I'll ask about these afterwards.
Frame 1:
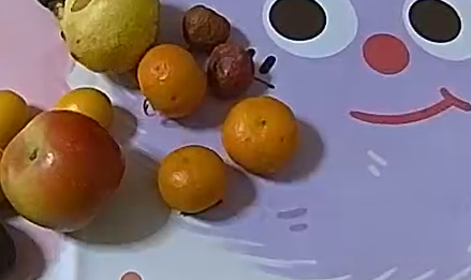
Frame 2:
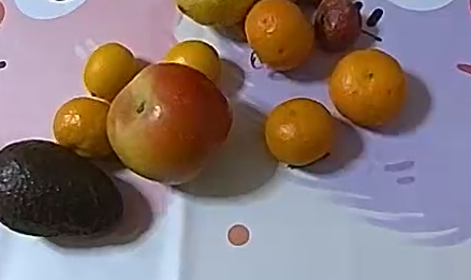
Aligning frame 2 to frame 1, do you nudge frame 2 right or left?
Left
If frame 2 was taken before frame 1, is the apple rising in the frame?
No
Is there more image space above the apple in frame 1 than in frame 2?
Yes
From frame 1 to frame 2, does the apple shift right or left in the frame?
Right
